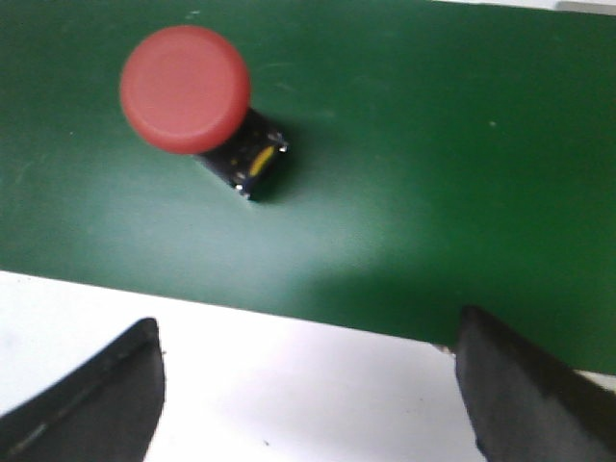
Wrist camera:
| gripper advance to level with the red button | 3.5cm |
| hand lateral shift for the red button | 3.6cm to the left |
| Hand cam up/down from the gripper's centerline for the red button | up |
